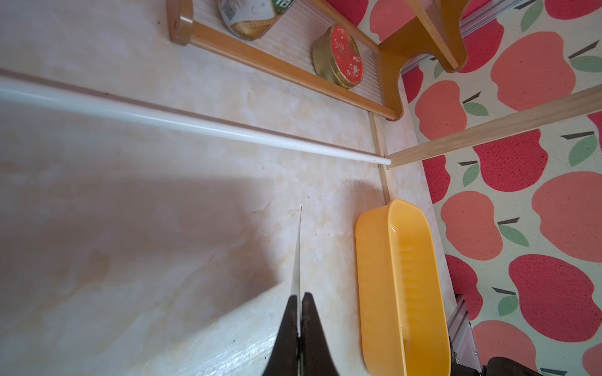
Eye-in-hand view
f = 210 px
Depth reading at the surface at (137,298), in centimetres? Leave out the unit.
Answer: 15.2
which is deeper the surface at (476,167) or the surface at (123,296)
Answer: surface at (476,167)
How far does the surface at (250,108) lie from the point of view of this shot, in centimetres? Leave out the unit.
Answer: 25.6
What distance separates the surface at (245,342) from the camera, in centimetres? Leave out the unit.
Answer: 19.4
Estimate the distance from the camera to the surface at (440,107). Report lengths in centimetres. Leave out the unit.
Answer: 68.4
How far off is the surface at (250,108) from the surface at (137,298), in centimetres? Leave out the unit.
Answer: 20.3
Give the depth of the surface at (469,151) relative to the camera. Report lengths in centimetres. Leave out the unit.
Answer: 62.8
